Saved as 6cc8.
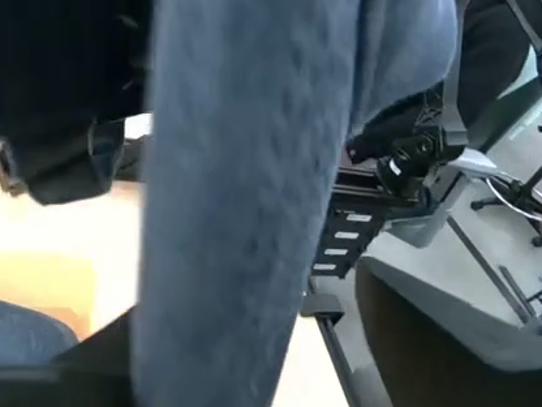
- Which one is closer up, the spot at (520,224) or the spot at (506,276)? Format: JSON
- {"estimate": "spot at (506,276)"}
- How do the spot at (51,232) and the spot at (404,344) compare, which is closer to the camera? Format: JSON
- {"estimate": "spot at (404,344)"}
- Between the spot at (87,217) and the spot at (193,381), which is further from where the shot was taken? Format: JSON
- {"estimate": "spot at (87,217)"}
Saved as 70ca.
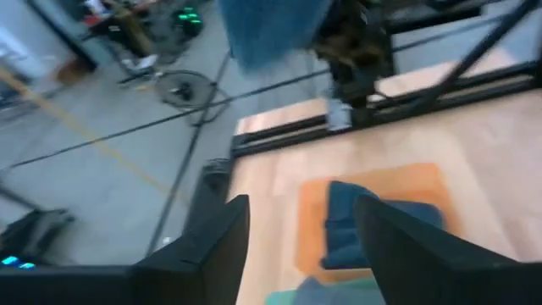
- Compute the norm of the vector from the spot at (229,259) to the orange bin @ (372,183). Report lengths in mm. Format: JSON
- {"estimate_mm": 504}
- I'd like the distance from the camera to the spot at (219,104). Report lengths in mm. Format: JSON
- {"estimate_mm": 3022}
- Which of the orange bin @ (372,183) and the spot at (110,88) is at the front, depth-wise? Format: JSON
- {"estimate": "orange bin @ (372,183)"}
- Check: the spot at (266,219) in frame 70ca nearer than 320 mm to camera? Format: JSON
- {"estimate": false}
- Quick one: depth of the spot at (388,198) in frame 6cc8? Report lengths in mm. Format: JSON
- {"estimate_mm": 742}
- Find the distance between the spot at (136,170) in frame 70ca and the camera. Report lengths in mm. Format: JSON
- {"estimate_mm": 2760}
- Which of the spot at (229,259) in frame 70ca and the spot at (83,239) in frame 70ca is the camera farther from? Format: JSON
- {"estimate": "spot at (83,239) in frame 70ca"}
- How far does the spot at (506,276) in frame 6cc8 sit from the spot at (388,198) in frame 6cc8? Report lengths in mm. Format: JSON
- {"estimate_mm": 1768}
